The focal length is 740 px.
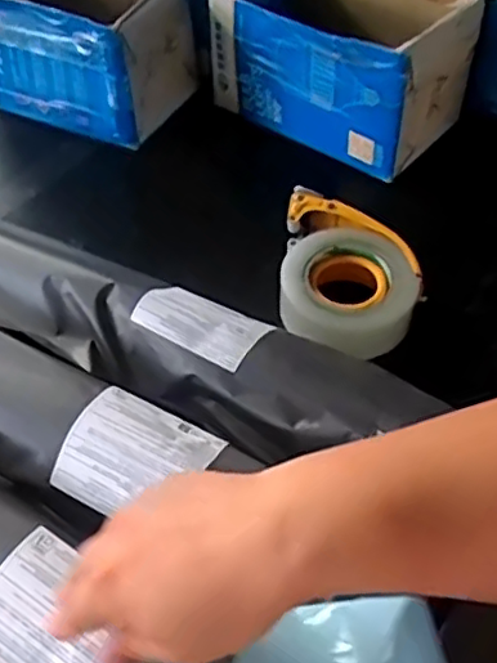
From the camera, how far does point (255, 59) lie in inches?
34.25

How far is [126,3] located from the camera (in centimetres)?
96.4

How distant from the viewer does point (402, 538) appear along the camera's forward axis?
1.039 ft

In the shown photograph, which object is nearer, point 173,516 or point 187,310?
point 173,516

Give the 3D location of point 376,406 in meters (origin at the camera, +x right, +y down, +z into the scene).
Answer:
(0.091, 0.053, 0.533)

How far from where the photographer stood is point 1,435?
54.7 centimetres

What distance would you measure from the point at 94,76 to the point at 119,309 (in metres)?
0.389

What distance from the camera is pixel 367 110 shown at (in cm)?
80.4

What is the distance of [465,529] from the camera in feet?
1.049

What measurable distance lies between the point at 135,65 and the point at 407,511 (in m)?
0.700

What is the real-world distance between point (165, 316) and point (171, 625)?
30.1cm

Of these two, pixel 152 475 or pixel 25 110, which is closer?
pixel 152 475

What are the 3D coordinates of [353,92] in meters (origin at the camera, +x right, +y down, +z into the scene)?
(0.115, -0.264, 0.805)

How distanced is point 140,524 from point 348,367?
27.0cm

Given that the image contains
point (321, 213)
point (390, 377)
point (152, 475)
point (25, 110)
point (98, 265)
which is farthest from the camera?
point (25, 110)

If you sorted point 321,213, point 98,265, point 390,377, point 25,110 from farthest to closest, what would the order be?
point 25,110 → point 321,213 → point 98,265 → point 390,377

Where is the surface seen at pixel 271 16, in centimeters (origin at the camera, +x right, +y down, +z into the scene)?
(2.5, -35.2, 80.9)

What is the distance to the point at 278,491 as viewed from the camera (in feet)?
1.067

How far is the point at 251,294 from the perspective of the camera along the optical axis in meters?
1.116

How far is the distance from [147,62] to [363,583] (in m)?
0.732

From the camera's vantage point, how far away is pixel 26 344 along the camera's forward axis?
0.581 metres

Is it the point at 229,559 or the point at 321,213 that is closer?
the point at 229,559

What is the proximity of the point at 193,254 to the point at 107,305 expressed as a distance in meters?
0.509
